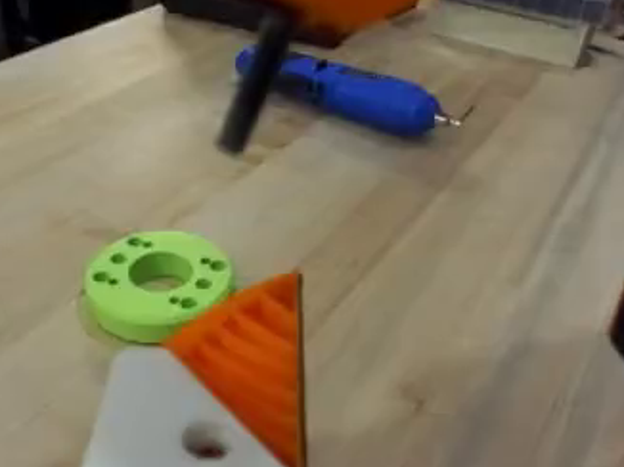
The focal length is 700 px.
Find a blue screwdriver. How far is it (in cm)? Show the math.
Location: (383, 102)
Endpoints: (360, 123), (376, 72)
Apparent size = sqrt((376 - 360)**2 + (123 - 72)**2) = 53 px
Physical size ~ 4.7 cm
Depth = focal length * physical size / apparent size = 700 * 4.7 / 53 = 62.1 cm
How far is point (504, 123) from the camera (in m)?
0.669
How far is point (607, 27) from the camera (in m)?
0.900
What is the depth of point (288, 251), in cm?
48.1
